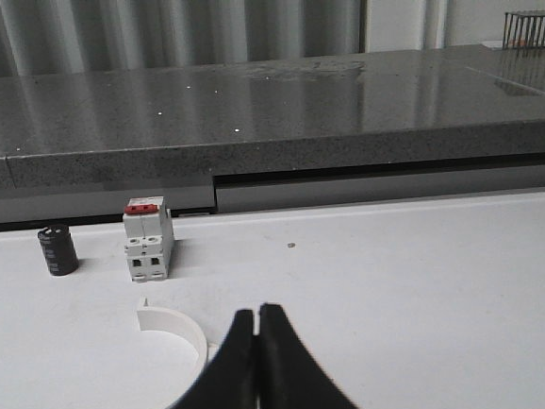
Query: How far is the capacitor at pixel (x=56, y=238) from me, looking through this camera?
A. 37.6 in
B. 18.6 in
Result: B
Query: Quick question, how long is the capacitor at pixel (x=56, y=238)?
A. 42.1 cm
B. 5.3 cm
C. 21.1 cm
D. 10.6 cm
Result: B
